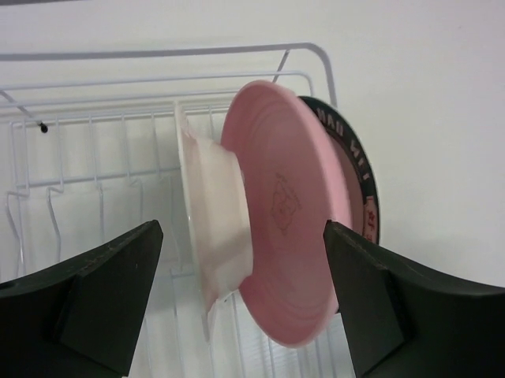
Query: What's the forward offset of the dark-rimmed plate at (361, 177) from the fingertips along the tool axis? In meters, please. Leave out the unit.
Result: 0.052
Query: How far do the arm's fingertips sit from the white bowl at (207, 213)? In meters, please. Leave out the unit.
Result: 0.032
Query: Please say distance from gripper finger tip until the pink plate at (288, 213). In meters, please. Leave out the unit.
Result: 0.096
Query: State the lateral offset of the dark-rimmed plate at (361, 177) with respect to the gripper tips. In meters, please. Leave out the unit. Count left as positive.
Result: -0.076
